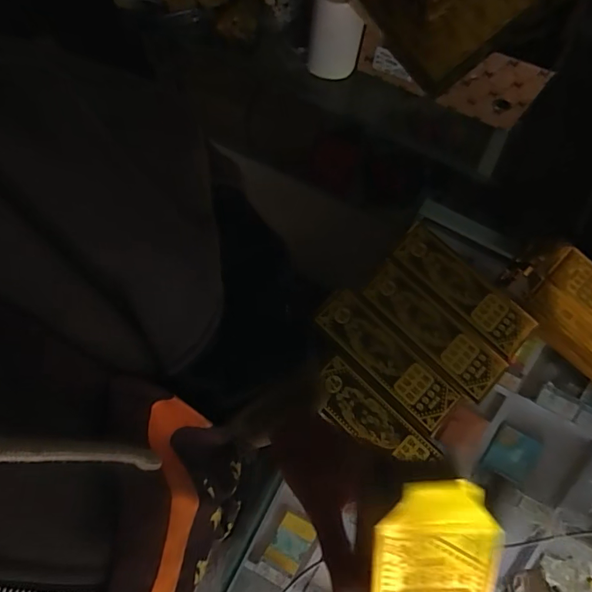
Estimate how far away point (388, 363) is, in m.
0.522
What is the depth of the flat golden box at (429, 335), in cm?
54.3
